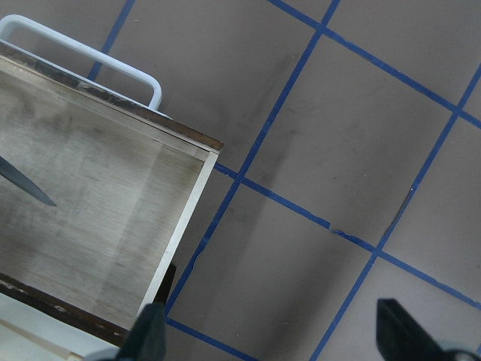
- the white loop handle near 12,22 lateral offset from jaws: 23.4 centimetres to the left
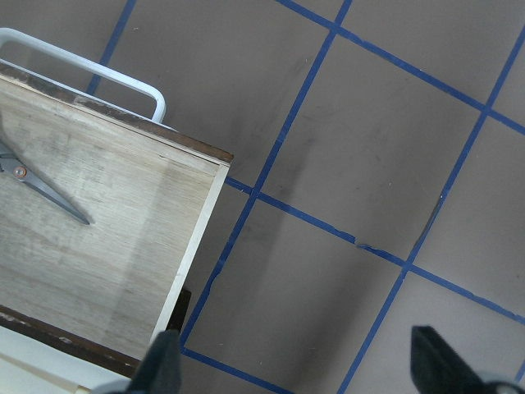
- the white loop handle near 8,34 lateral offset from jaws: 24.2 centimetres to the left
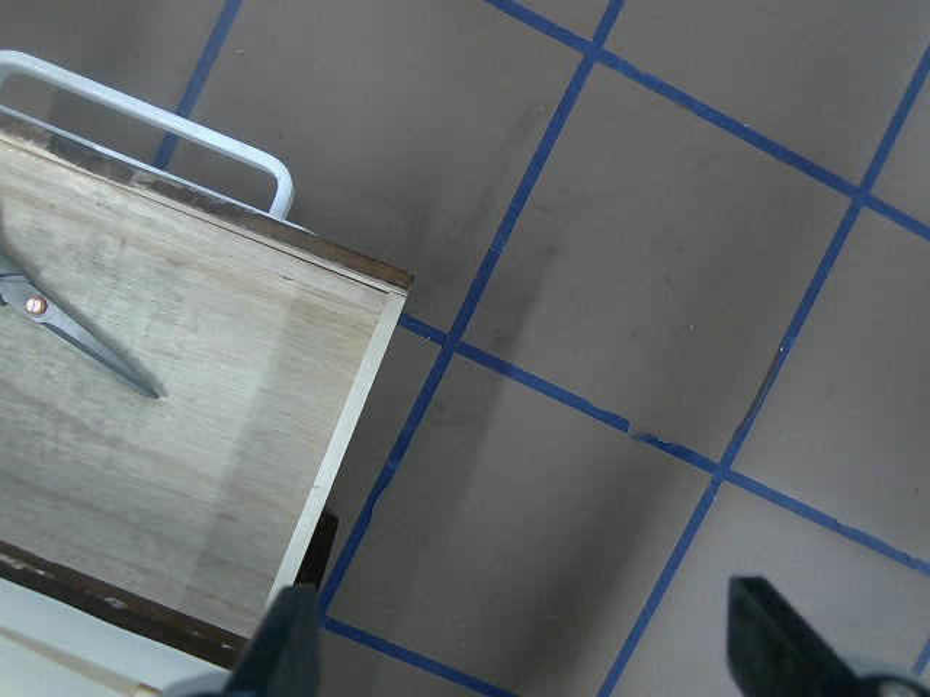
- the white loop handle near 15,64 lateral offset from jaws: 24.4 centimetres to the left
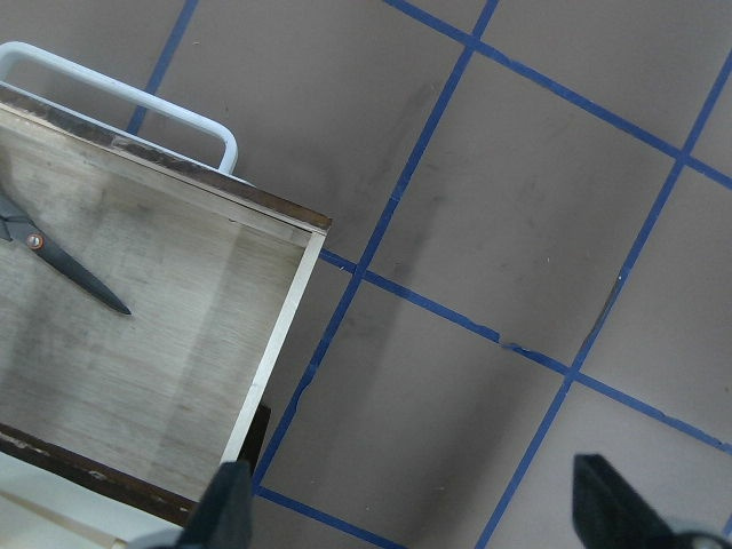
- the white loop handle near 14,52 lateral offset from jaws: 24.3 centimetres to the left
